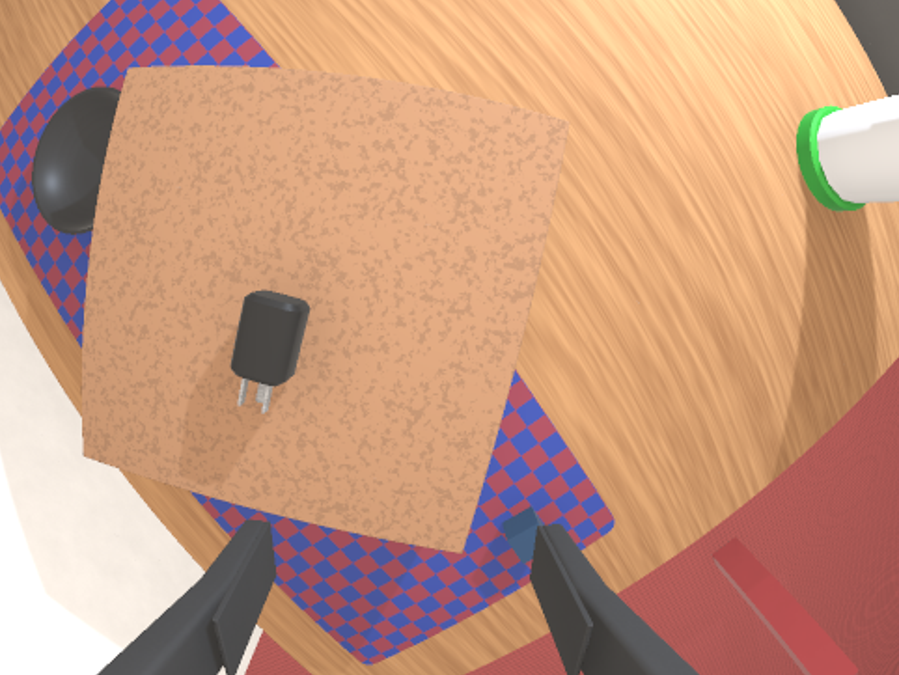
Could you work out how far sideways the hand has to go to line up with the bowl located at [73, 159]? The lateral shift required before the jaws line up with the bowl is 260mm to the left.
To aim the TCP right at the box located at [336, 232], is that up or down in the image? From the wrist cam's viewpoint, getting the tool on the box located at [336, 232] means going up.
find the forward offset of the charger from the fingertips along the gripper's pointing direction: Ignoring sideways offset, the charger is ahead of the fingertips along the gripper's pointing direction by 98mm.
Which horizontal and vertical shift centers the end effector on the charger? To line the gripper up with the charger, it should move 61mm to the left and 44mm up.
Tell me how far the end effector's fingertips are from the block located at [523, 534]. Straight-line range from the fingertips to the block located at [523, 534]: 227mm.
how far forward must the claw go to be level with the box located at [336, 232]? For the fingertips to be even with the box located at [336, 232], the arm must advance 125mm.
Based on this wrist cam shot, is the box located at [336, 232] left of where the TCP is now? yes
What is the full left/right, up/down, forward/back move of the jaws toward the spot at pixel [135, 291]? Getting the fingertips onto the spot at pixel [135, 291] requires moving 149mm to the left, 70mm up and 131mm forward.
